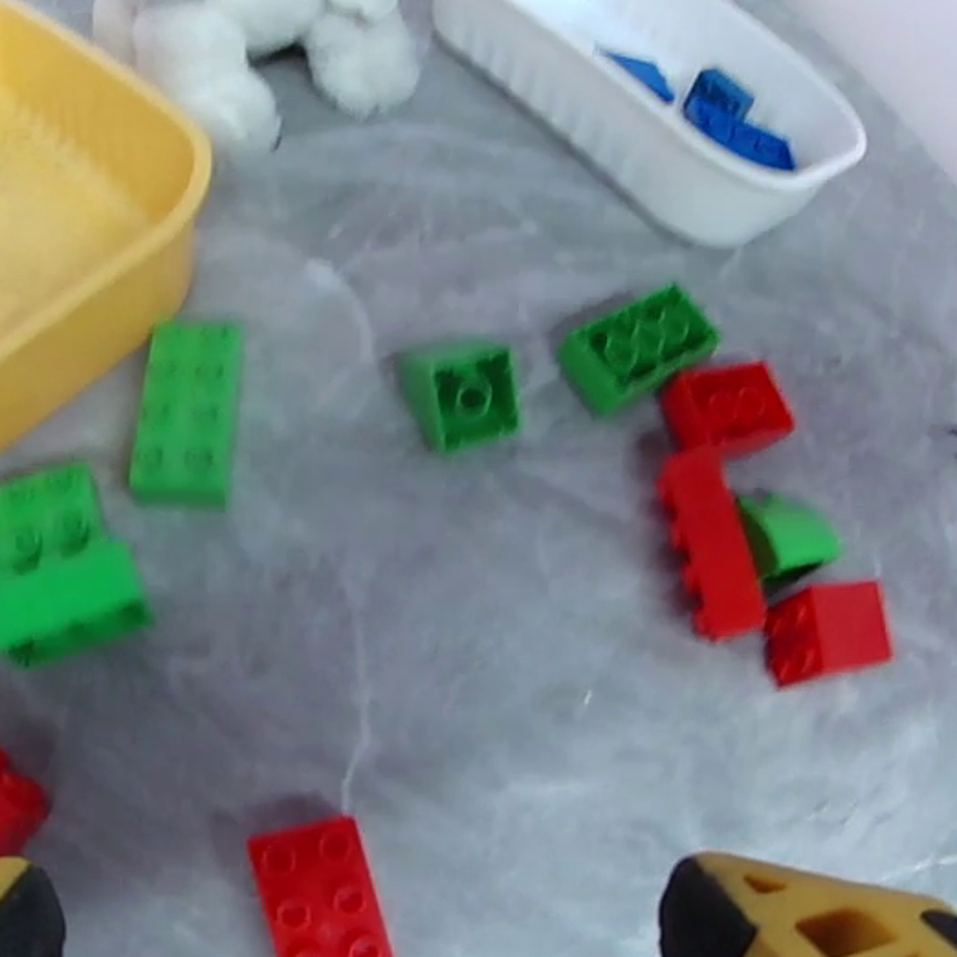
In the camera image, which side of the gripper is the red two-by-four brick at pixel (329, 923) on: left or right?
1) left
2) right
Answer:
1
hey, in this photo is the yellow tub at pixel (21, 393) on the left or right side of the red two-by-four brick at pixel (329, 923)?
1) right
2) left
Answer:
2
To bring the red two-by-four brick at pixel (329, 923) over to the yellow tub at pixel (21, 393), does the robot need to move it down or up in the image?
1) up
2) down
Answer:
1
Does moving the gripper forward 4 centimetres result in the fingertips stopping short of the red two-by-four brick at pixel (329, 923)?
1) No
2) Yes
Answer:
2
